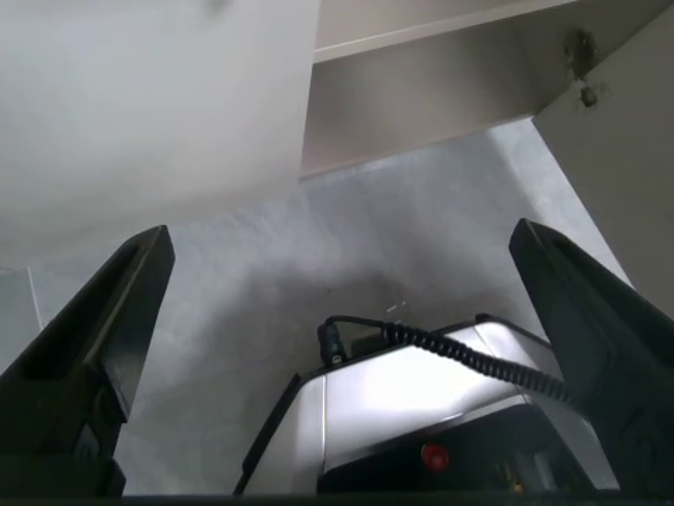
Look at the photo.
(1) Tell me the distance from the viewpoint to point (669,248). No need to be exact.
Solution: Close to 57 centimeters.
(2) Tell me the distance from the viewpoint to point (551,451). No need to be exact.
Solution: Close to 50 centimeters.
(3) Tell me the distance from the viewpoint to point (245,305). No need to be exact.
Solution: Close to 71 centimeters.
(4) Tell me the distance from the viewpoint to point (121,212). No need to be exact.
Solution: Close to 50 centimeters.
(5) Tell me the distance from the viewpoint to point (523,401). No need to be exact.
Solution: Close to 51 centimeters.
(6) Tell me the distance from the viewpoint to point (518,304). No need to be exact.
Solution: Close to 78 centimeters.
